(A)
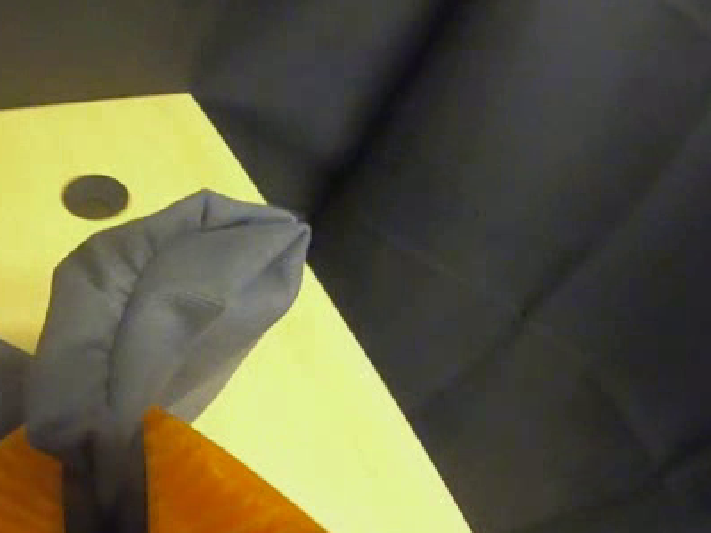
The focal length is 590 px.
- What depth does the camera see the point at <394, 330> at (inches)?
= 27.5
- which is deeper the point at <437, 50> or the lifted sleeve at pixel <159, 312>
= point at <437, 50>
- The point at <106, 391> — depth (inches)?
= 5.4
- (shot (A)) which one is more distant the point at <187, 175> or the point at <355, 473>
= point at <187, 175>
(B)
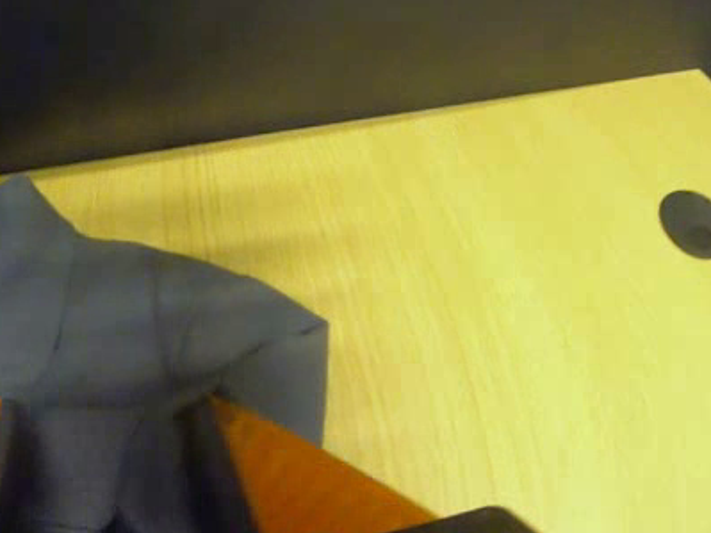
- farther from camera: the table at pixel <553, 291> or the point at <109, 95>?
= table at pixel <553, 291>
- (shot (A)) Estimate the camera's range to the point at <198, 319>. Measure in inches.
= 6.1
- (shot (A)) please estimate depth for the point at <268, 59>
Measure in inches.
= 20.9
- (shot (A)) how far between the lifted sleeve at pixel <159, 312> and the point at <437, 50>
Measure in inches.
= 19.7
